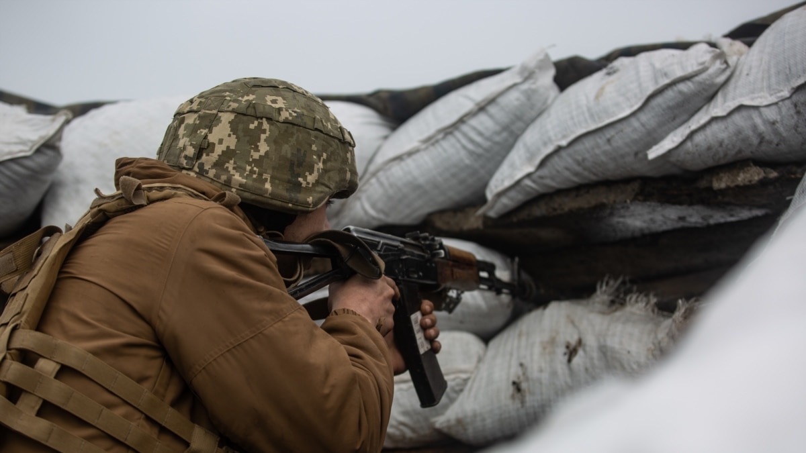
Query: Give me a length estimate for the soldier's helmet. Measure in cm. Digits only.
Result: 26
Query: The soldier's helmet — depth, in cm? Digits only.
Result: 110
